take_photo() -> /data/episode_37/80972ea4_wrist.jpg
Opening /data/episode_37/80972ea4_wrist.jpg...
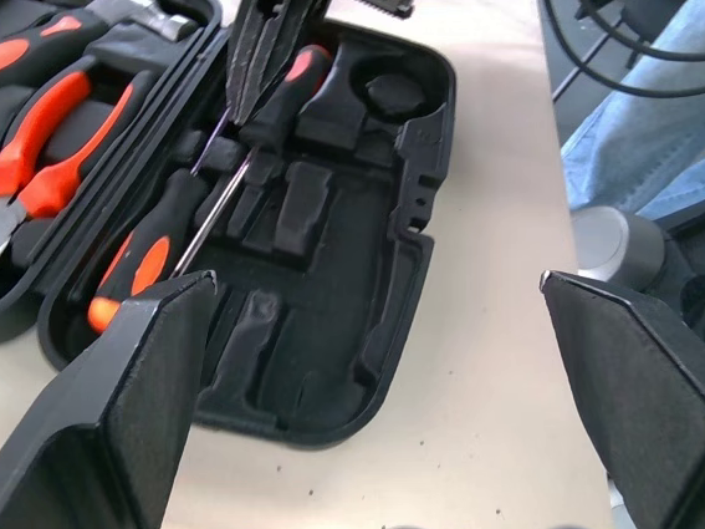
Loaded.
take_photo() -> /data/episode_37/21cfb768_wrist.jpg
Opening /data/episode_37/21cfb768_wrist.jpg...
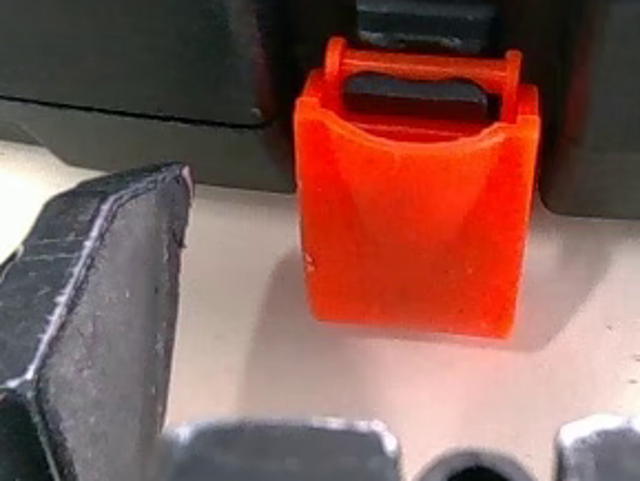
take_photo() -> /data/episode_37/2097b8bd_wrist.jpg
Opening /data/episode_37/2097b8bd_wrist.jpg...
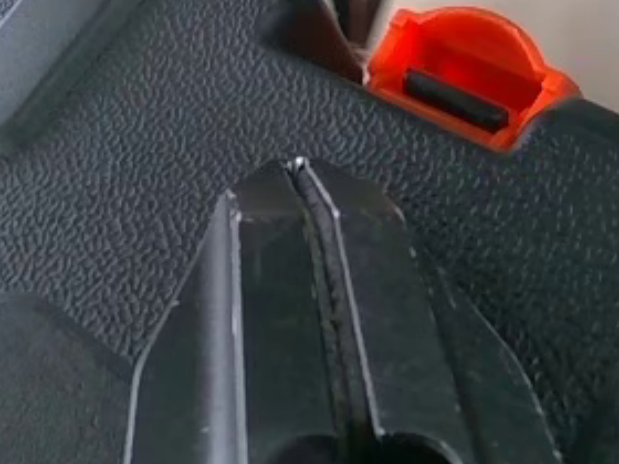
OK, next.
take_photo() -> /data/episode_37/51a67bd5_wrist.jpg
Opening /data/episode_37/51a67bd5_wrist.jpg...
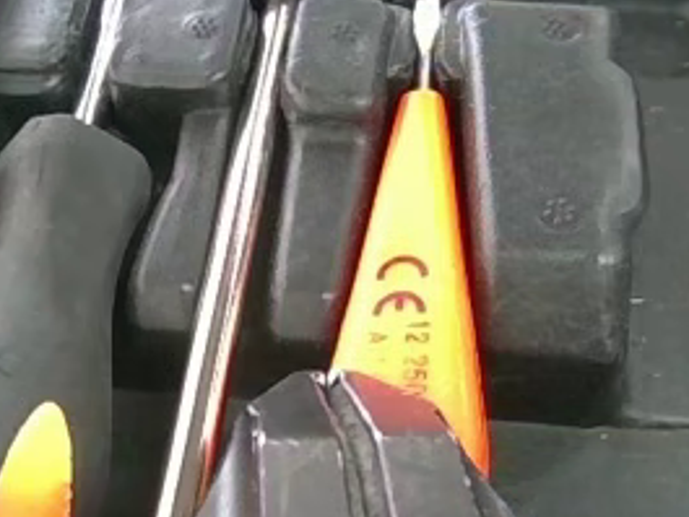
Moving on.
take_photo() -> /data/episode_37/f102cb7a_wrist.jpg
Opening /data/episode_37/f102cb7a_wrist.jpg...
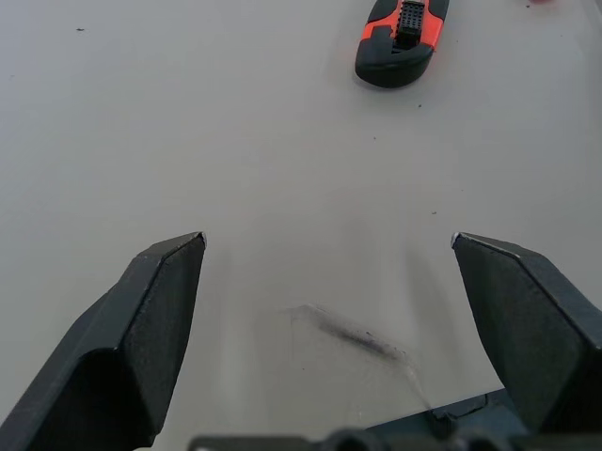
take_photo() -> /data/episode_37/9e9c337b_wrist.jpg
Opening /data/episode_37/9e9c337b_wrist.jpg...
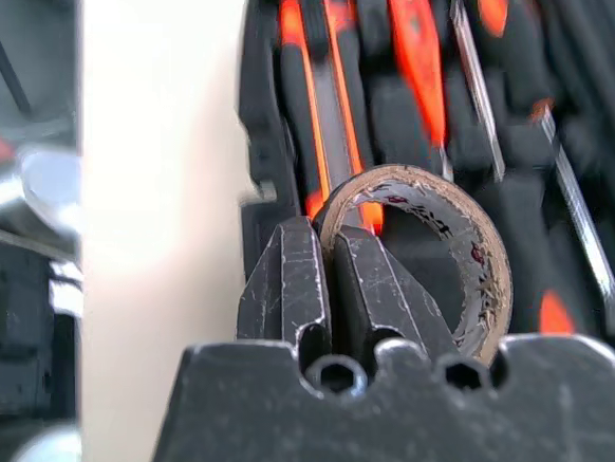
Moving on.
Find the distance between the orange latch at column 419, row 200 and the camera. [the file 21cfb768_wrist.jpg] The camera is 104 millimeters from the orange latch at column 419, row 200.
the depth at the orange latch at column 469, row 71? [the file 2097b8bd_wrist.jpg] It's 134 millimeters away.
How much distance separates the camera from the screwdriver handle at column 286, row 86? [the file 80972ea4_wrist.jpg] About 265 millimeters from the camera.
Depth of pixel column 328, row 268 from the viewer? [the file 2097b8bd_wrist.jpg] I'd estimate 73 millimeters.
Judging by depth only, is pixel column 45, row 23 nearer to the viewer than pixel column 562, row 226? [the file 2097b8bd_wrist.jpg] no
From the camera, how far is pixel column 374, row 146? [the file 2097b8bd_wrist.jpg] About 110 millimeters from the camera.
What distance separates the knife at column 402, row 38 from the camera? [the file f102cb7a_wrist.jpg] It's about 176 millimeters away.
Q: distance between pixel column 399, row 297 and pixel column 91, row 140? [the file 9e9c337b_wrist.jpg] It's about 195 millimeters.
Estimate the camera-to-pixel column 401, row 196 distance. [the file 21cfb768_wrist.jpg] 104 millimeters or so.
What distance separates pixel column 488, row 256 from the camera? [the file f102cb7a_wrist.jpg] 86 millimeters.
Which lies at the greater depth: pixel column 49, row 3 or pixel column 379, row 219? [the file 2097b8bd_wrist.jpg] That's pixel column 49, row 3.
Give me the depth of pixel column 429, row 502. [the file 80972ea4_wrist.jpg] Estimated at 191 millimeters.
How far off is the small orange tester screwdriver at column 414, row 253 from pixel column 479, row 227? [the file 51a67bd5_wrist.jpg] Just about 8 millimeters.
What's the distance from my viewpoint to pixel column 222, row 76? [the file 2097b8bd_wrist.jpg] Its depth is about 117 millimeters.
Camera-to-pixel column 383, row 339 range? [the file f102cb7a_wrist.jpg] I'd estimate 137 millimeters.
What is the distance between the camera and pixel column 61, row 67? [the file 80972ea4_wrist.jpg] Roughly 260 millimeters from the viewpoint.
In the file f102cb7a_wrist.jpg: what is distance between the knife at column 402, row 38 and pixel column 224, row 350 I'd say 161 millimeters.
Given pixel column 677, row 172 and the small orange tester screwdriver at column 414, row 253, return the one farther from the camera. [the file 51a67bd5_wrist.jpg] That would be pixel column 677, row 172.
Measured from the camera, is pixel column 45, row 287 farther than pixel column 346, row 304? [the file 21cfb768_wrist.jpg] no
